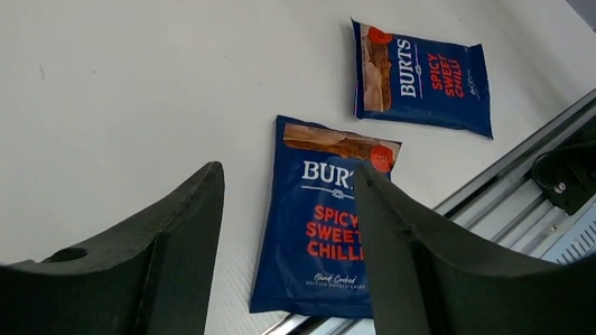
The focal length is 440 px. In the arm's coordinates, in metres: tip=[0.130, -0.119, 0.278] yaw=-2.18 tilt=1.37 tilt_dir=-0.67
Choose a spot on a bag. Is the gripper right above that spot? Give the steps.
Bag: pixel (312, 267)
Going straight down, the gripper lands at: (207, 280)
Offset right in the picture ≈ 0.088 m
Offset up in the picture ≈ 0.012 m
Picture right, in the arm's axes = (cos(yaw), sin(yaw)) = (cos(-2.18), sin(-2.18)) = (-0.572, -0.820)
Picture up, in the arm's axes = (-sin(yaw), cos(yaw)) = (0.820, -0.572)
Move = offset right × picture right + offset up × picture up = 0.088 × (-0.572, -0.820) + 0.012 × (0.820, -0.572) = (-0.040, -0.079) m
Goal = tip + move = (0.130, -0.119) + (-0.040, -0.079) = (0.090, -0.198) m
Distance to move = √((-0.040)² + (-0.079)²) = 0.089 m
Lined up (within 0.02 m)? 0.089 ≥ 0.02, so no
